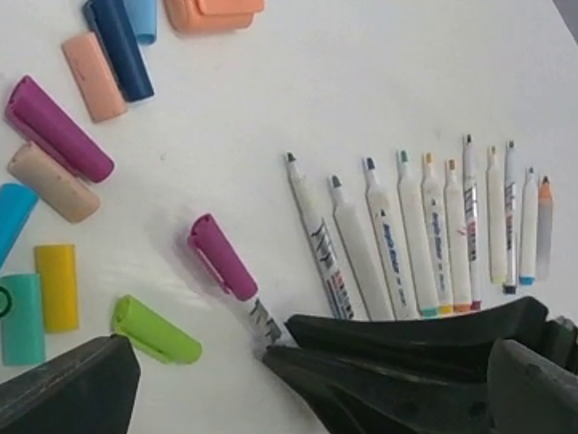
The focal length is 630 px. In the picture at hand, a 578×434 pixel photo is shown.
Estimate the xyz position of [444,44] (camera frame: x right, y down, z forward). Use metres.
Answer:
(0.114, -0.126, 0.465)

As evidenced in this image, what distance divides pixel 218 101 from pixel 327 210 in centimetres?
9.1

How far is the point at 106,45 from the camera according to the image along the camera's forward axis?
0.807 ft

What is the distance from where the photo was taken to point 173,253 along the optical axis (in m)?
0.266

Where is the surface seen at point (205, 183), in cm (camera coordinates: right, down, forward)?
(-3.6, -1.4, 28.3)

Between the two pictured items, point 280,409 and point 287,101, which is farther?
point 287,101

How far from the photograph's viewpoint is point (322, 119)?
1.146 ft

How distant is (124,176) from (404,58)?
0.779ft

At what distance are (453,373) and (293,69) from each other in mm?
176

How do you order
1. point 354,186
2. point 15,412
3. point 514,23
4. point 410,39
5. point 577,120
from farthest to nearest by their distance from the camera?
point 577,120 → point 514,23 → point 410,39 → point 354,186 → point 15,412

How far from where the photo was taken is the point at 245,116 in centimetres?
30.5

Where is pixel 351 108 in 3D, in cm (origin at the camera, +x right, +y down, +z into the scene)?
(3.7, -6.3, 37.2)

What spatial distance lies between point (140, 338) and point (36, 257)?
5.0 cm

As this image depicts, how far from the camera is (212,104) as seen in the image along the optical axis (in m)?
0.289

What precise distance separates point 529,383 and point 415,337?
14.9 cm

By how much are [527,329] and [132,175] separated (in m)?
0.164

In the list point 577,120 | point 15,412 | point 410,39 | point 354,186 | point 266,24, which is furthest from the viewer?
point 577,120

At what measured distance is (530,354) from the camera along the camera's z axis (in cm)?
12.2

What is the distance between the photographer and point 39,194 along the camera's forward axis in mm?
223

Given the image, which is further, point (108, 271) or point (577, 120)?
point (577, 120)

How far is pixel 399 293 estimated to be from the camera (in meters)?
0.387

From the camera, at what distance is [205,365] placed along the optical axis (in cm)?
27.4

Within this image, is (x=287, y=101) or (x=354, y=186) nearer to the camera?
(x=287, y=101)
